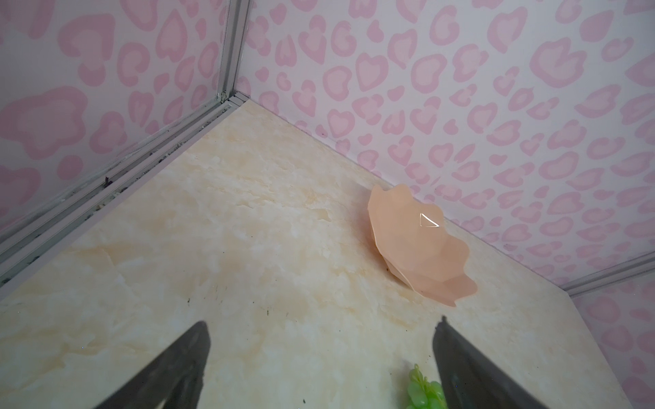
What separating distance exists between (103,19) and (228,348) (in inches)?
15.16

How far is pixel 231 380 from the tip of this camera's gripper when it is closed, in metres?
0.21

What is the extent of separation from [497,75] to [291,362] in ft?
2.01

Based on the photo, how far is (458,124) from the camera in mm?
538

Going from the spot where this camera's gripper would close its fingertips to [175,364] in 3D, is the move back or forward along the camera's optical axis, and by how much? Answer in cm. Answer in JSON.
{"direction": "back", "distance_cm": 2.1}

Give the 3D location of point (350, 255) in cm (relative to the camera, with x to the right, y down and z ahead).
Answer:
(5.6, 8.8, 41.7)

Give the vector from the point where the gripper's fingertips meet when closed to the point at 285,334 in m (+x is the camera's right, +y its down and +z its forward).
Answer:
(-0.043, 0.105, 0.199)

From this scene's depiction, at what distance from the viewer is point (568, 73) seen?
17.42 inches

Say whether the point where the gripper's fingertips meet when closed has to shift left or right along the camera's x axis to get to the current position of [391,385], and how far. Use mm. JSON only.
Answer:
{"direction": "right", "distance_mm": 100}

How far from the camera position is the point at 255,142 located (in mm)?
484

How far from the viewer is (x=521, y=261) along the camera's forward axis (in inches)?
29.09

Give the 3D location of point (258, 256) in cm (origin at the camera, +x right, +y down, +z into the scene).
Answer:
(-9.0, 7.2, 33.9)

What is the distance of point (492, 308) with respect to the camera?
512 mm

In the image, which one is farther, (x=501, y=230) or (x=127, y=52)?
(x=501, y=230)

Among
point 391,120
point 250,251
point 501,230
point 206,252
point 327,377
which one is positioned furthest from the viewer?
point 501,230

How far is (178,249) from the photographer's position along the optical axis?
29.5 cm

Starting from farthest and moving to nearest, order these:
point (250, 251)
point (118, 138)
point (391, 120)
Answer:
point (391, 120) > point (118, 138) > point (250, 251)

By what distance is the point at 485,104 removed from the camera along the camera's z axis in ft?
1.65

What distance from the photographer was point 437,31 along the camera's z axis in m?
0.45

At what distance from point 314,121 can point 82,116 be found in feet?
1.44

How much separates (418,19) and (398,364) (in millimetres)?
569

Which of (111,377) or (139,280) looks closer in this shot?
(111,377)

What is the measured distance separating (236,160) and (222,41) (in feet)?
0.90

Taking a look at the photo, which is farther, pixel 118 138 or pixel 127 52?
pixel 118 138

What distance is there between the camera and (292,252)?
14.49 inches

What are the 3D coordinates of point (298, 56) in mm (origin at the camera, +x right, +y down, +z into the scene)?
(-48, -317, 524)

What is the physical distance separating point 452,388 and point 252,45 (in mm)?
639
